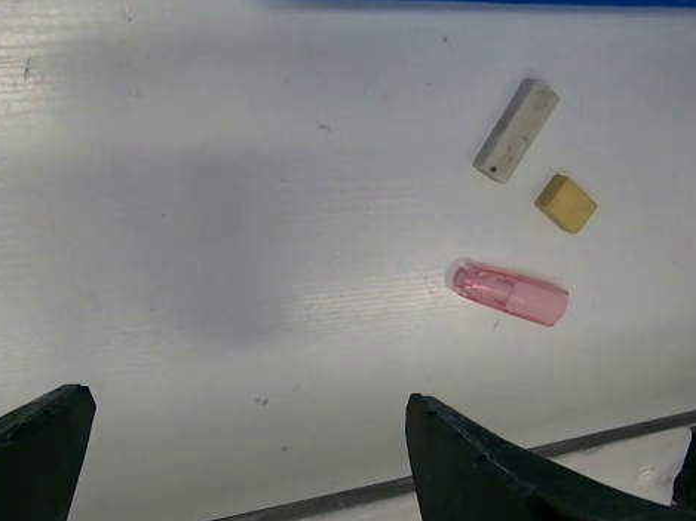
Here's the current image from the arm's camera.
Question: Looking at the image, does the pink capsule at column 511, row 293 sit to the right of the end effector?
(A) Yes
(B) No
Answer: A

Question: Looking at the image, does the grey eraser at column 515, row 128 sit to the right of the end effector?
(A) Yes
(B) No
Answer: A

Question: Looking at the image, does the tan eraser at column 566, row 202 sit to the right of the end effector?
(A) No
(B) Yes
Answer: B

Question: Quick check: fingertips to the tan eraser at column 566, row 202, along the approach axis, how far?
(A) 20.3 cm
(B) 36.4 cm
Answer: A

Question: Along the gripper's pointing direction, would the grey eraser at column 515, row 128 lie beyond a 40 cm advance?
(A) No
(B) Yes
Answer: A

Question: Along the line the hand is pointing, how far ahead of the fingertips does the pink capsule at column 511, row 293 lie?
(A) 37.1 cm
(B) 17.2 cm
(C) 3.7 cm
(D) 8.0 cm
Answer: B

